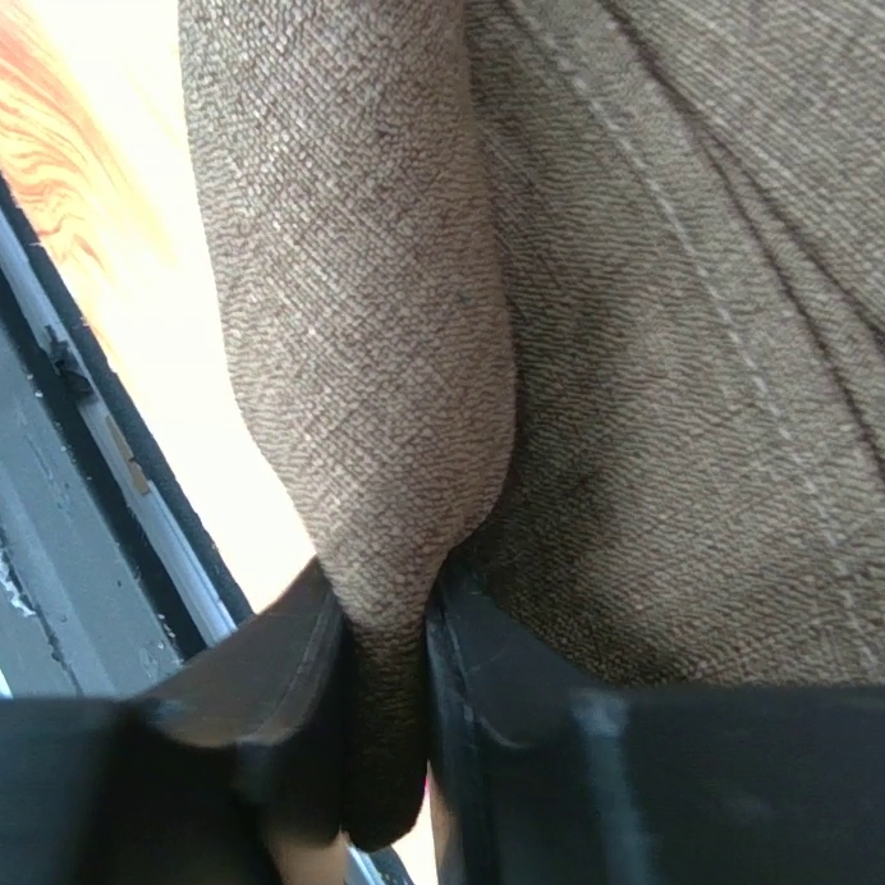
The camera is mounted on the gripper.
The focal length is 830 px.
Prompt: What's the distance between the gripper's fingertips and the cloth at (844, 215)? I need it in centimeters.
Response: 8.8cm from the fingertips.

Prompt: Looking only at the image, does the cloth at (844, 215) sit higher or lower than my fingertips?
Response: The cloth at (844, 215) is higher in the image.

